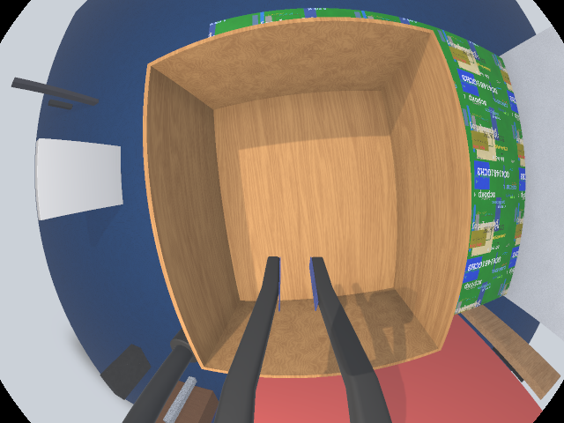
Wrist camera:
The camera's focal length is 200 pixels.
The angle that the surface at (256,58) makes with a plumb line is 0°.
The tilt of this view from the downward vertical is 10°.
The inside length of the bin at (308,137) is 364 mm.
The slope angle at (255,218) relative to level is 0°.
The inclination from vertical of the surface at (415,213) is 0°.
